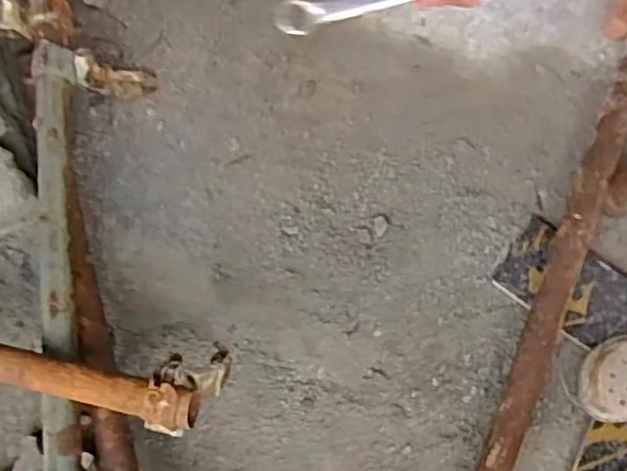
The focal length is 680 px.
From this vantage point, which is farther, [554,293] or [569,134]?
[569,134]

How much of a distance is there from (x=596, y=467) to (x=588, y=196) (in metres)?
0.393

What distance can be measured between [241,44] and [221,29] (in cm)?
4.0

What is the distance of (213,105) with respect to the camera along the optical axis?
1155 mm

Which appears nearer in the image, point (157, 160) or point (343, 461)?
point (343, 461)

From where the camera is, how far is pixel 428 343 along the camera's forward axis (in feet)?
3.338

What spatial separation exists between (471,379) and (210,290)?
42.1 cm

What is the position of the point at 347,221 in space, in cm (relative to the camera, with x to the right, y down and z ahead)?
(5.3, -2.1, 107.0)

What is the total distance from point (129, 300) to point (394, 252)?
1.376 feet

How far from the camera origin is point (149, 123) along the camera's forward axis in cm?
111.6

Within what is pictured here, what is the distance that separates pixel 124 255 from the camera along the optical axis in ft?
3.480

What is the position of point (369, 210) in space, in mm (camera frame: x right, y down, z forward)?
(88, -38, 1076)

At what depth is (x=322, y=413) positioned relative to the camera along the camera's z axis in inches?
39.22

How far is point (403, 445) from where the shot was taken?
0.984 meters

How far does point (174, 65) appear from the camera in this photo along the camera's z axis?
3.742ft

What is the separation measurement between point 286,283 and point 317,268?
5.4 centimetres

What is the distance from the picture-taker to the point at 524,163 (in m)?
1.097

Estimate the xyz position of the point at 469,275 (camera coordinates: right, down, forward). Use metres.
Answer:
(0.242, 0.063, 1.046)

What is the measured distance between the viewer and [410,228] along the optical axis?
106.9 centimetres

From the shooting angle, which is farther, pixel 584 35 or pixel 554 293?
pixel 584 35

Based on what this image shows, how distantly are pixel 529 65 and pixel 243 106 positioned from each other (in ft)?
1.577
